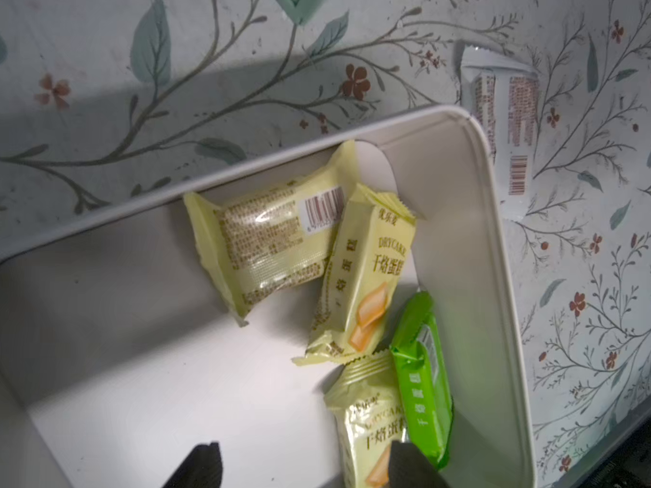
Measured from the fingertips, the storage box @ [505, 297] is 10.5 cm away.
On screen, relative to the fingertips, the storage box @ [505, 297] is higher.
